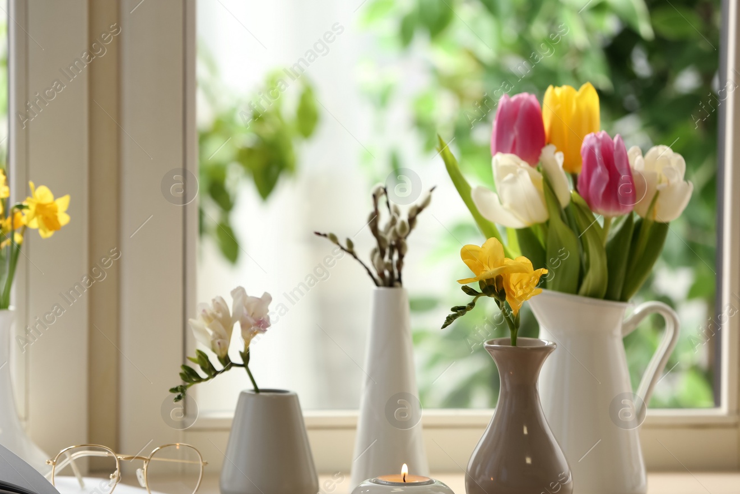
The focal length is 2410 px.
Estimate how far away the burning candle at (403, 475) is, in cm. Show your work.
Edges: (369, 480), (434, 480)
Real size ≈ 4.9 cm
Size in the image = 434 - 369 = 65 px
Depth = focal length * real size / size in the image = 2410 * 4.9 / 65 = 181.7 cm
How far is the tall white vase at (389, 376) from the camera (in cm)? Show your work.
Edges: (375, 288), (398, 474)
Real size ≈ 15.2 cm
Size in the image = sqrt((398 - 375)^2 + (474 - 288)^2) = 187 px
Depth = focal length * real size / size in the image = 2410 * 15.2 / 187 = 195.9 cm
